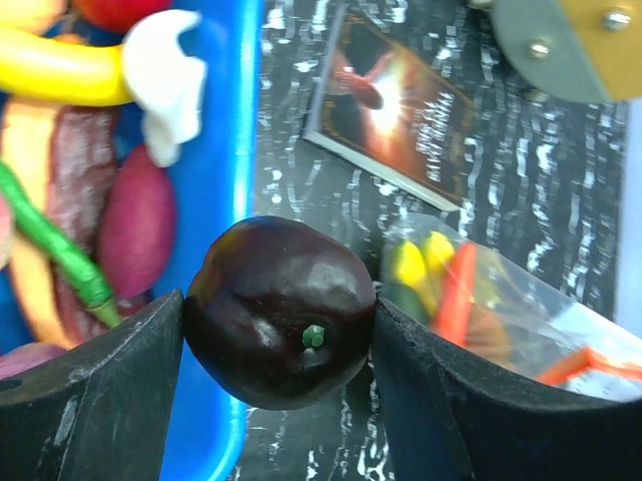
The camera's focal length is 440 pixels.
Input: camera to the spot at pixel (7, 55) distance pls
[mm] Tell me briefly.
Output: Close to 228 mm.
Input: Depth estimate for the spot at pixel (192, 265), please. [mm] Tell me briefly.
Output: 267 mm, roughly.
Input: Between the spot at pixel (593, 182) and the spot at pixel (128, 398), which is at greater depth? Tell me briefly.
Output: The more distant is the spot at pixel (593, 182).
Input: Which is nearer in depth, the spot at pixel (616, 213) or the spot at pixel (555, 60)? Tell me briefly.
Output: The spot at pixel (555, 60) is nearer the lens.
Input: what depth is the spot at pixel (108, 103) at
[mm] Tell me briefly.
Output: It's roughly 271 mm from the lens.
